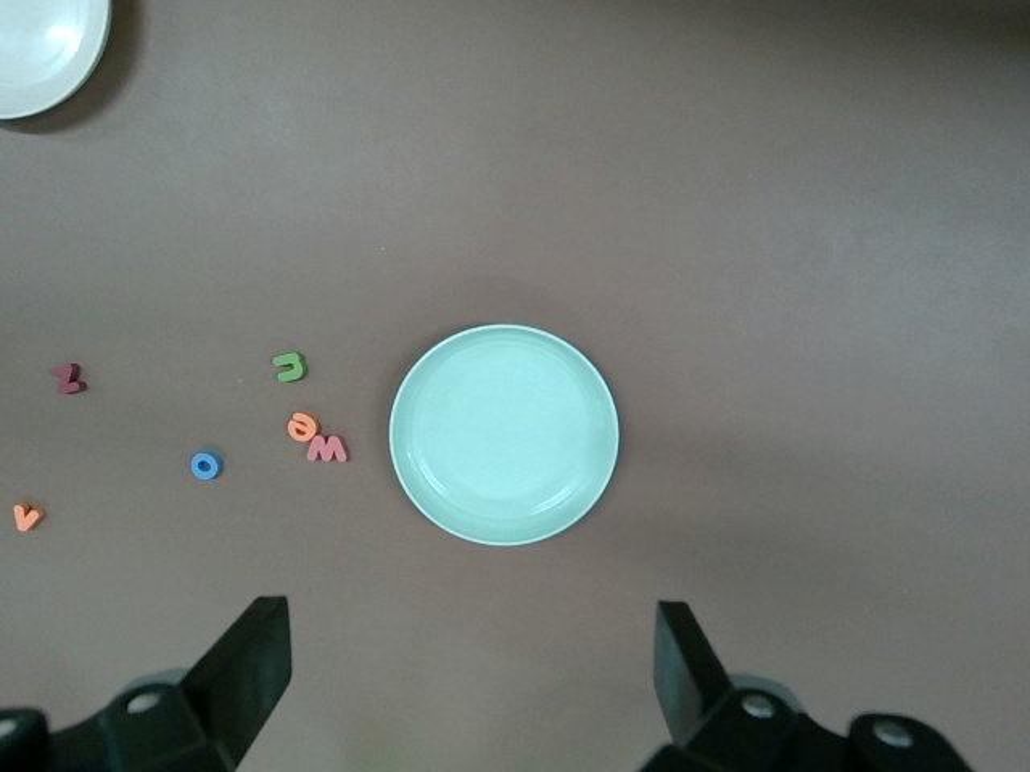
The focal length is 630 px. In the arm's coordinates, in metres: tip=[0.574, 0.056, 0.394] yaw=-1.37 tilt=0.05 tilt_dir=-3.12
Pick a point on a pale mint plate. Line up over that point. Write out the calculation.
Pale mint plate: pixel (506, 418)
Going straight down, the gripper lands at: (506, 382)
Gap right in the image ~ -0.001 m
Gap up in the image ~ -0.035 m
Image right, in the arm's axes = (cos(yaw), sin(yaw)) = (cos(-1.37), sin(-1.37)) = (0.199, -0.980)
Image up, in the arm's axes = (-sin(yaw), cos(yaw)) = (0.980, 0.199)
Move = gap right * image right + gap up * image up = -0.001 * (0.199, -0.980) + (-0.035) * (0.980, 0.199) = (-0.034, -0.006) m
Goal = tip + move = (0.574, 0.056) + (-0.034, -0.006) = (0.540, 0.050) m
Length of the move = sqrt((-0.034)**2 + (-0.006)**2) = 0.035 m
Lined up to begin with (within 0.02 m)? 0.035 >= 0.02, so no
